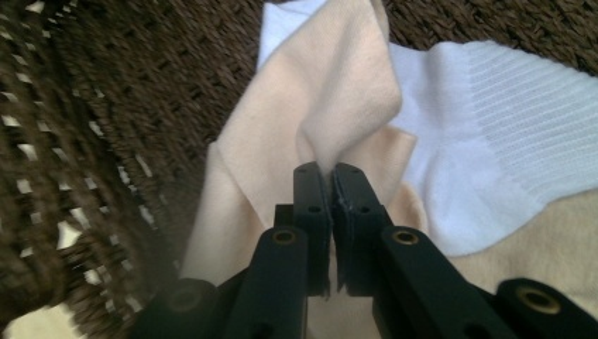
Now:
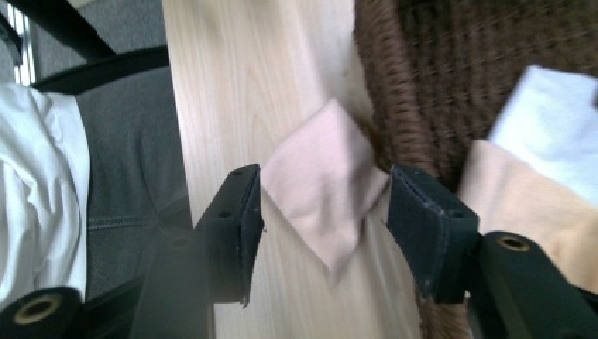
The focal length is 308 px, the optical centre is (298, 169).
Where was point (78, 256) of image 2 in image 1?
out of view
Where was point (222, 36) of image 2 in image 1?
out of view
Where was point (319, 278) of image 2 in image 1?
out of view
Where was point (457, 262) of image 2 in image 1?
on the gripper
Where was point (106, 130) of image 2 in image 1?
out of view
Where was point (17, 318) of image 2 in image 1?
on the gripper
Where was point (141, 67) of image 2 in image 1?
out of view
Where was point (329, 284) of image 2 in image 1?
out of view
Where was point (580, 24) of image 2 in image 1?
out of view
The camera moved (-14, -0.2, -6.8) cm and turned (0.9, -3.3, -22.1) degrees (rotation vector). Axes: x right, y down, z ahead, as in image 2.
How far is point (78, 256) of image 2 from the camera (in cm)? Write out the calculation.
In image 1: out of view, so can't triangulate
Depth ~ 32.1 cm
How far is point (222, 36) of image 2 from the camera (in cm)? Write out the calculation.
In image 1: out of view, so can't triangulate
Depth ~ 27.4 cm
